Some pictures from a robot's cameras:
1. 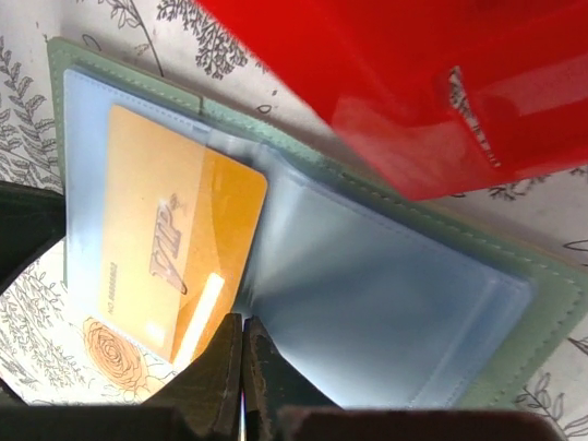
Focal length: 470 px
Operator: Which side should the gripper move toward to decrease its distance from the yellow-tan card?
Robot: left
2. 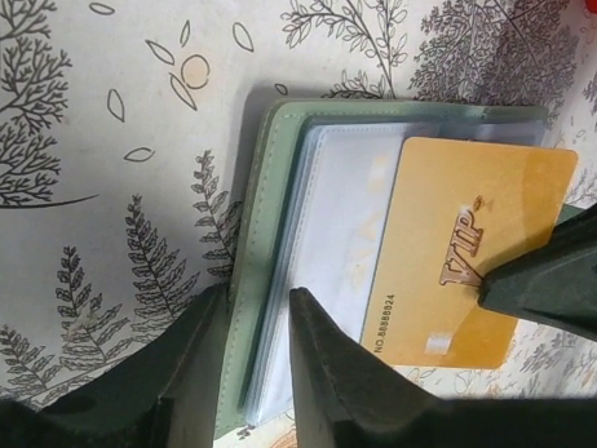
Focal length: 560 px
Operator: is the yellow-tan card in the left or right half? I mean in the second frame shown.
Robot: right
